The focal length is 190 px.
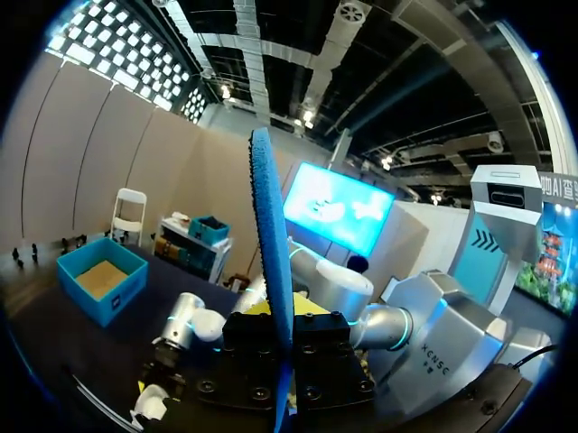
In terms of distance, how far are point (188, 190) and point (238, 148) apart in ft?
3.069

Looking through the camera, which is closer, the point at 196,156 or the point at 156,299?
the point at 156,299

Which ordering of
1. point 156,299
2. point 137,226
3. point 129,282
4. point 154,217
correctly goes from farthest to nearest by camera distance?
1. point 154,217
2. point 137,226
3. point 156,299
4. point 129,282

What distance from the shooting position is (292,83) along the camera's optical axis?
4.985 m

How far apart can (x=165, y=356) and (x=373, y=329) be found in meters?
0.528

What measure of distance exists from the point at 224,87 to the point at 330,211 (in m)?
7.212

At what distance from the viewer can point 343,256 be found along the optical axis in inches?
78.73

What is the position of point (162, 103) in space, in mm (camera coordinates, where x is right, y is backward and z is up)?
(-4479, -4745, 4213)

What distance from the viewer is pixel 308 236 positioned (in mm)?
2165

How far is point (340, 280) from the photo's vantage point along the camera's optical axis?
33.8 cm

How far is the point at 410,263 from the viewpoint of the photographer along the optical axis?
7.908ft

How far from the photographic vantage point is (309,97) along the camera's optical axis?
4947mm

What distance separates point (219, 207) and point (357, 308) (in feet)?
7.870

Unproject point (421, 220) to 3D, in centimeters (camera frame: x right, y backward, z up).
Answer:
(236.7, -278.7, 1.0)

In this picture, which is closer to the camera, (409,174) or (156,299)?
(156,299)

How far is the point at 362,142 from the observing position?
6630 millimetres

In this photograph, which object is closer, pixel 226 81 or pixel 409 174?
pixel 226 81

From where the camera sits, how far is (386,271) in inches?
90.61

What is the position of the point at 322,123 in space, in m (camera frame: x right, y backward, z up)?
(1.386, -6.719, 3.851)

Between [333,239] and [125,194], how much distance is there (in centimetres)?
249.1

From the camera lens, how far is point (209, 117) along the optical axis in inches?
285.34

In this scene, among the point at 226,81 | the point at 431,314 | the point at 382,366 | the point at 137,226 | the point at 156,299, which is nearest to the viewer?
the point at 431,314

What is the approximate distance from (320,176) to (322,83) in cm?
385.5
